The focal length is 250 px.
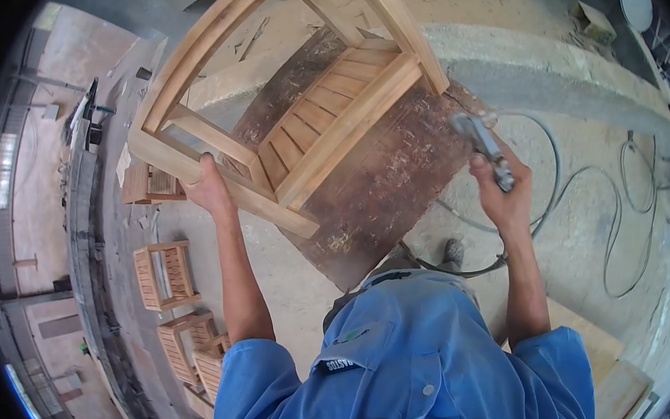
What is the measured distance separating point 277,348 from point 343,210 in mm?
478

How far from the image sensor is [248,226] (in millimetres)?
1550

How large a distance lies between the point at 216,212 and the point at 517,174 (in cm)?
42.5

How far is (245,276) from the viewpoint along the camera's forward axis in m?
0.358

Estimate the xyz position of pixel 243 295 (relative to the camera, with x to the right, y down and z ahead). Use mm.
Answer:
(-142, 129, 340)

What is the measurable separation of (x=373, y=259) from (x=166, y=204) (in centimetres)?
210.0

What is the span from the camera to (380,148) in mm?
685

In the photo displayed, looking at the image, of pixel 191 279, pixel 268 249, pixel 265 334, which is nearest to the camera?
pixel 265 334

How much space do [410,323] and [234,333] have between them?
0.263 meters

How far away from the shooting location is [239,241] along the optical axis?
0.389 metres

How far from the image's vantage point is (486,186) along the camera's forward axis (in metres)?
0.235

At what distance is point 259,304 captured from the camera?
0.357 metres

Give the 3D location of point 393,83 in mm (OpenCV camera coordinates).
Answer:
(111, -250, 427)

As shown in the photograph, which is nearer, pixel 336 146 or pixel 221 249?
pixel 221 249

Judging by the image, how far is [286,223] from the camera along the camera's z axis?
1.681ft

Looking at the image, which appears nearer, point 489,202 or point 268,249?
point 489,202

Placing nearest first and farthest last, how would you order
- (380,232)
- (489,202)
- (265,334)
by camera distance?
(489,202) → (265,334) → (380,232)

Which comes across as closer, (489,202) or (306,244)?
(489,202)

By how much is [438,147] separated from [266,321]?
0.601m

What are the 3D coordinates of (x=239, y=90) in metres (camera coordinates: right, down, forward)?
(-0.490, -0.605, 1.065)

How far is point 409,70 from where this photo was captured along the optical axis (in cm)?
41.4

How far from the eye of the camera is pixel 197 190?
0.370m

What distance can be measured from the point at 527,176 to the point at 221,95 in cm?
134.0
